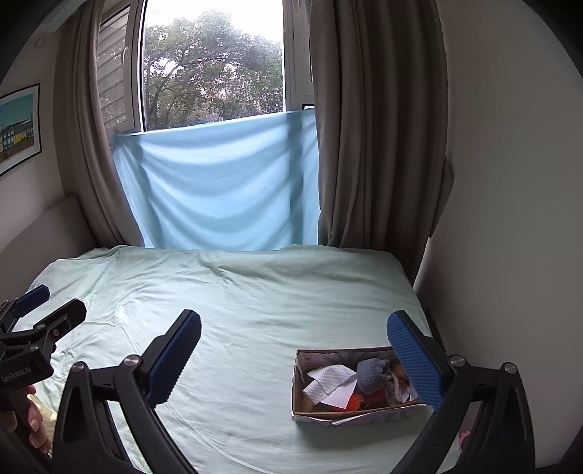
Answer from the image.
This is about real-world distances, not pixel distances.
The straight-line distance between the point at (247, 210) and the point at (294, 268) is 471 mm.
The straight-line distance between the point at (327, 375) and the point at (238, 162) is 982 mm.
The distance between the lens and the point at (341, 181) is 817 mm.
Taking depth into account, the point at (110, 205) and the point at (471, 215) are 1728 mm apart.
